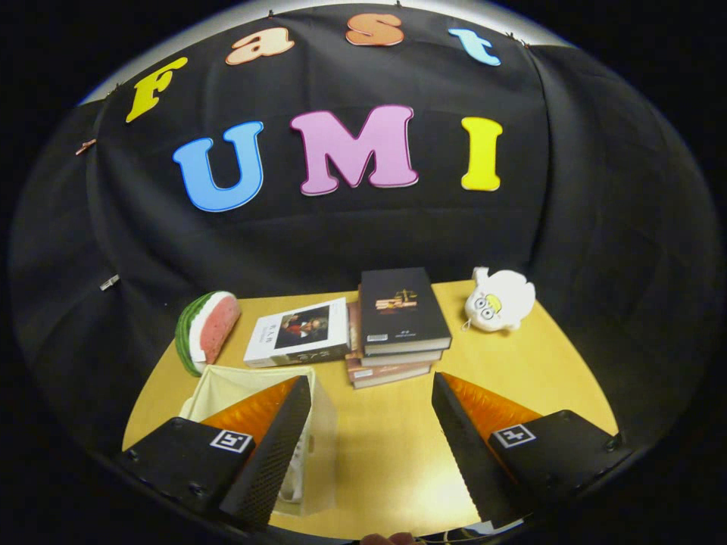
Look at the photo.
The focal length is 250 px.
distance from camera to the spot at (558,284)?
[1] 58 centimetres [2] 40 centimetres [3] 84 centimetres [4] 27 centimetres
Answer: [3] 84 centimetres
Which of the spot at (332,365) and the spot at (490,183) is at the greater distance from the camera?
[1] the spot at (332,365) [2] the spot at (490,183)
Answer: [2] the spot at (490,183)
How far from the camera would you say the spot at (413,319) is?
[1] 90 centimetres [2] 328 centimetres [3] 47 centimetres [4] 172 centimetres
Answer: [3] 47 centimetres
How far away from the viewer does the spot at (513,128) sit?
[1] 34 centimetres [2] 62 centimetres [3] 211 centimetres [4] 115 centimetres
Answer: [2] 62 centimetres
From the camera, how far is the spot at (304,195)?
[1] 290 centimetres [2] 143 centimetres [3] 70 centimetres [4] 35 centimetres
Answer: [3] 70 centimetres
